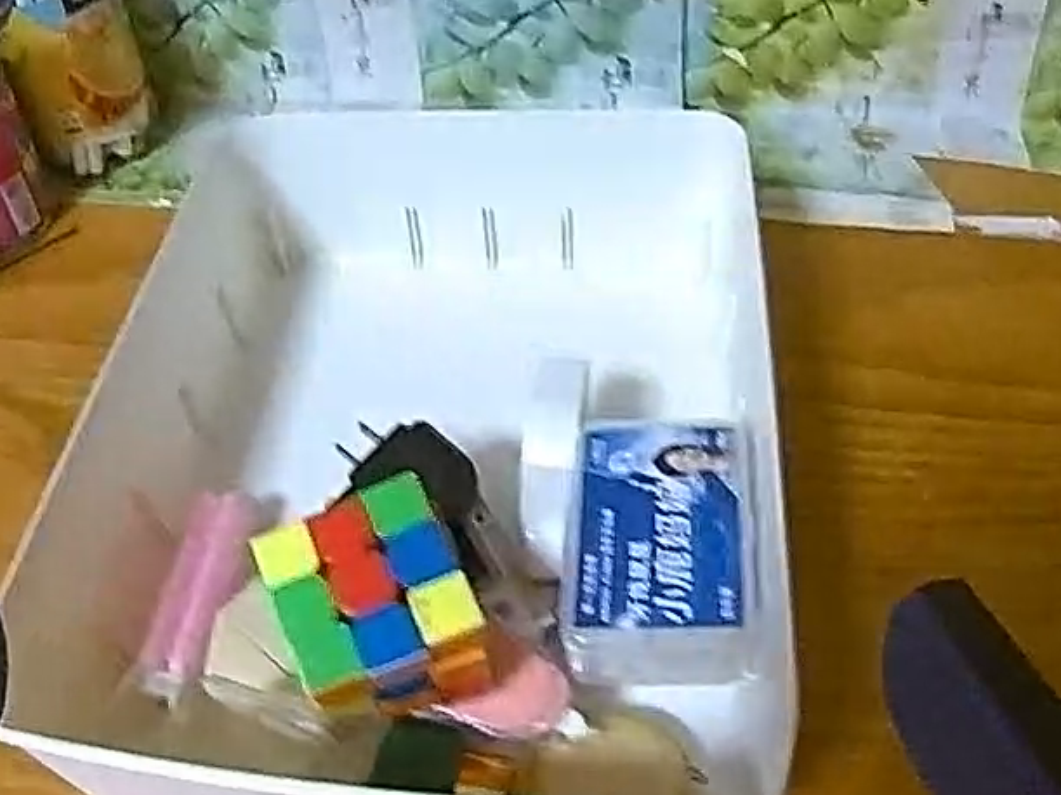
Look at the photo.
### Determine whether the colour cube at (377, 610) is narrower than 4.4 centimeters. Write 1 for yes and 0 for no.
0

### Not the pixel distance, the real one: how far is the blue label at (657, 532) from the colour cube at (377, 610)? Report lengths in cm. A rough figure will do.
approx. 10 centimeters

### How far back from the lens is the colour cube at (377, 610)? Report lengths in cm. A rough figure will do.
approx. 30 centimeters

